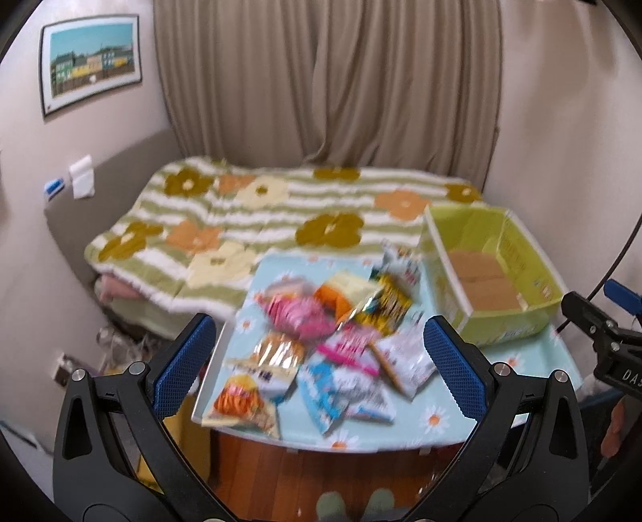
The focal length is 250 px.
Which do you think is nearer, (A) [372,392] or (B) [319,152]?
(A) [372,392]

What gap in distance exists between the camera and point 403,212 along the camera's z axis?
1.08m

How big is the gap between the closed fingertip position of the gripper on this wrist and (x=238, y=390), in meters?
0.25

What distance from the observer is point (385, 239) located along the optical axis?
3.075 ft

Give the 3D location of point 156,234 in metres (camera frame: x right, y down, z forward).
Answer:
(-0.670, -0.044, 0.842)

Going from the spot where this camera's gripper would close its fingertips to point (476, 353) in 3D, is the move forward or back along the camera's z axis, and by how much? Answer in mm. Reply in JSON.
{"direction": "back", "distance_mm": 53}

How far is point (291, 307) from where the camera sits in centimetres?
38.4

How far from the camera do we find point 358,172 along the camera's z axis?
1.36 meters

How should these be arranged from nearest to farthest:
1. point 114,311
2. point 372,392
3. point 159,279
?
point 372,392
point 159,279
point 114,311

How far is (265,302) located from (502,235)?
1.960 feet

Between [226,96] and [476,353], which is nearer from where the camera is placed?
[476,353]

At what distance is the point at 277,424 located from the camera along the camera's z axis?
0.976 ft

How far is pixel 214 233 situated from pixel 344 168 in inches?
36.89

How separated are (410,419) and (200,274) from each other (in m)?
0.74

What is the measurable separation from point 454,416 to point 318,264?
1.438ft

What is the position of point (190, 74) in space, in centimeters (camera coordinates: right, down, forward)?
(-86.9, -113.1, 117.7)

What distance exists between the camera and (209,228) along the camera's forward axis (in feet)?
3.38

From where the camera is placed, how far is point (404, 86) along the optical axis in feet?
3.82

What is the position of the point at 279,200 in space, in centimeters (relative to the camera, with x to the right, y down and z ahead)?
(-20.7, -21.9, 119.1)

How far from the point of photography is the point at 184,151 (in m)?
1.50

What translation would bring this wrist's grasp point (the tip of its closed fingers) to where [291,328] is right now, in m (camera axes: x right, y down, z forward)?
(-0.047, 0.097, 0.243)

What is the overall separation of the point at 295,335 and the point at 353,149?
1.35 meters

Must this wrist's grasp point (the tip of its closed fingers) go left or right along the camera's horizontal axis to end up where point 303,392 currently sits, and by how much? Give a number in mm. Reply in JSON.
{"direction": "left", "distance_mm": 26}

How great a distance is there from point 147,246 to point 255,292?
0.59m

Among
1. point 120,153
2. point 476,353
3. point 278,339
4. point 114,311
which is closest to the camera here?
point 476,353

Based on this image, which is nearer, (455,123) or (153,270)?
(153,270)

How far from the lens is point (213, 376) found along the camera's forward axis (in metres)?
0.35
